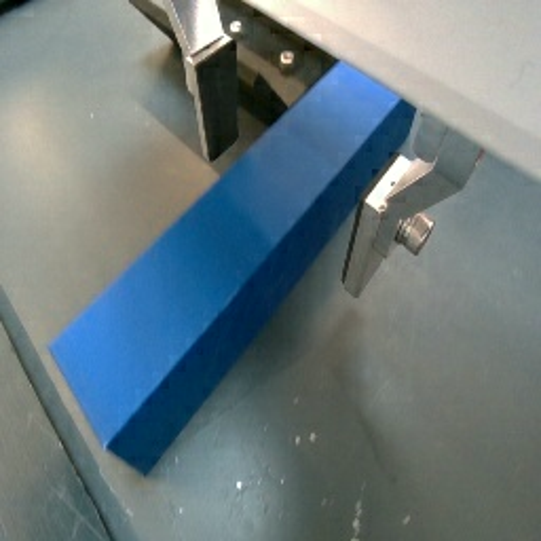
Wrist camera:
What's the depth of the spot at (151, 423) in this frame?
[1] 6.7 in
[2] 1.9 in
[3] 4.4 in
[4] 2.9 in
3
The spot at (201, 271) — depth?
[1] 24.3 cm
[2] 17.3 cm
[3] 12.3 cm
3
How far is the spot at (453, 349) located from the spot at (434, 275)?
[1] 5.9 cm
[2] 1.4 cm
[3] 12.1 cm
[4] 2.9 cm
4
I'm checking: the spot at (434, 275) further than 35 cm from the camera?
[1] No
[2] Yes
1
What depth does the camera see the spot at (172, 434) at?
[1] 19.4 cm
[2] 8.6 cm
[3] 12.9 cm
3
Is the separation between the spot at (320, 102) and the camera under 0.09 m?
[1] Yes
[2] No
2
